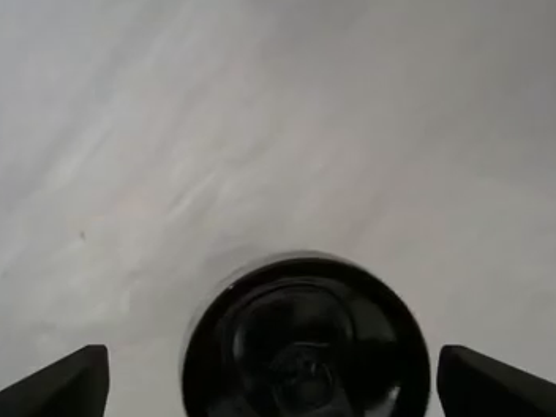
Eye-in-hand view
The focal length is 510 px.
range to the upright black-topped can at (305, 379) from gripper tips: 0.9 cm
